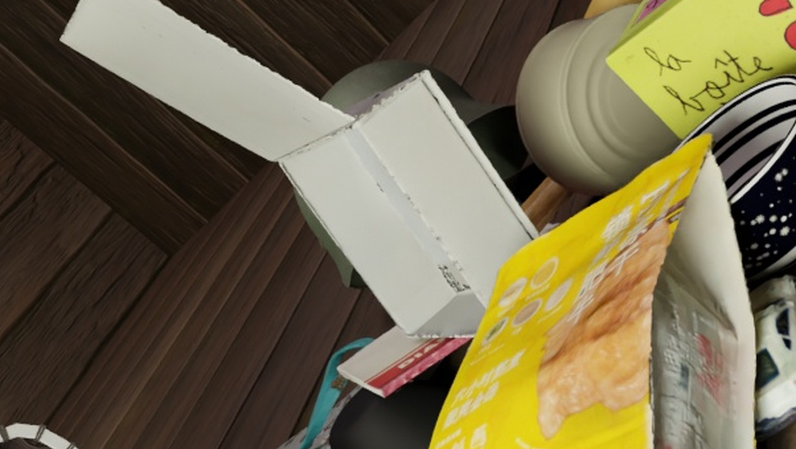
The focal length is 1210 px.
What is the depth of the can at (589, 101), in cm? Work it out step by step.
Endpoints: (566, 22), (619, 189)
Real span ≈ 12.2 cm
Apparent span = sqrt((619 - 566)^2 + (189 - 22)^2) = 175 px
Distance from the camera = focal length * real span / apparent span = 1210 * 12.2 / 175 = 84.4 cm
